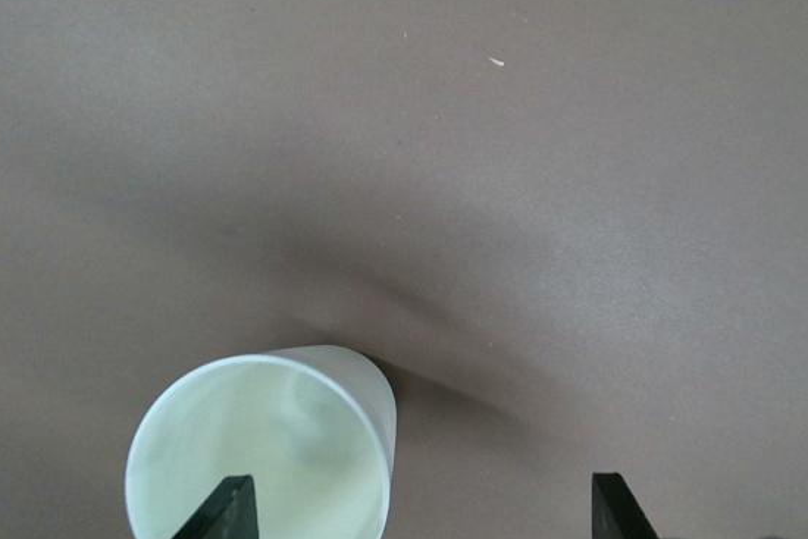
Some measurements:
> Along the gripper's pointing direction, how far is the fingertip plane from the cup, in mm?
About 68 mm
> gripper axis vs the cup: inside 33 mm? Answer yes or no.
No
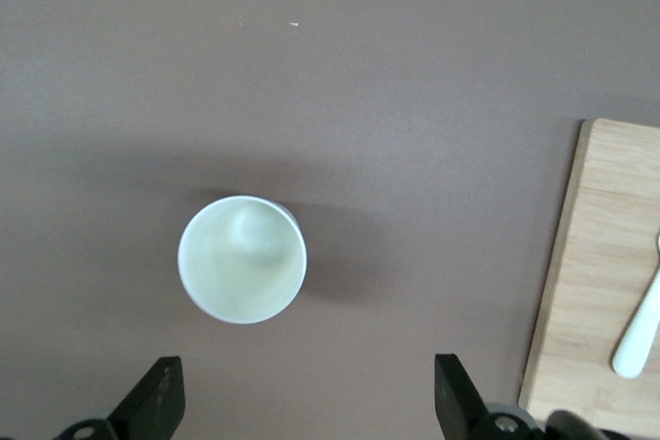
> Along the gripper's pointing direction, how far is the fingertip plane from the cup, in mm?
About 159 mm
